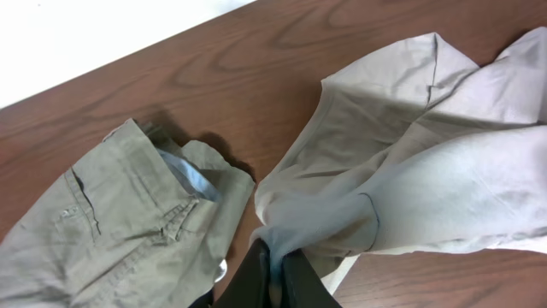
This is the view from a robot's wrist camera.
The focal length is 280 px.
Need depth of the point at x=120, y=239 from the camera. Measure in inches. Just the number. 12.1
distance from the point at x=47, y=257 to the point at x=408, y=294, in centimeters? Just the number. 42.6
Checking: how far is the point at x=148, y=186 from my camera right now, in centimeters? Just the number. 33.7
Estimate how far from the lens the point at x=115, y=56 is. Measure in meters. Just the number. 0.547
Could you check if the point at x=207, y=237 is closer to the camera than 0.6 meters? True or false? true
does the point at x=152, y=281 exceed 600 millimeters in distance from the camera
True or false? false
